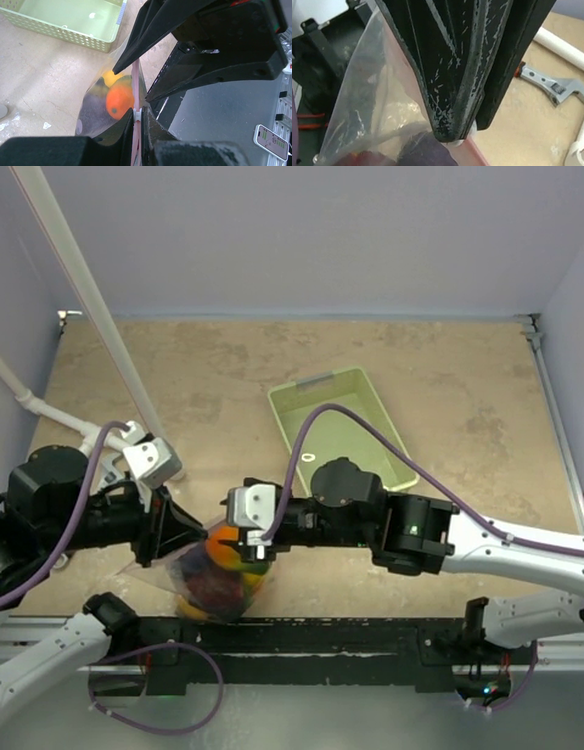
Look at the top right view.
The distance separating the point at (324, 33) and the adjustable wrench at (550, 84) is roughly 13.6 inches.
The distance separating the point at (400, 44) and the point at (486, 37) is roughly 1.6 inches.
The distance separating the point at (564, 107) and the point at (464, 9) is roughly 18.6 inches.
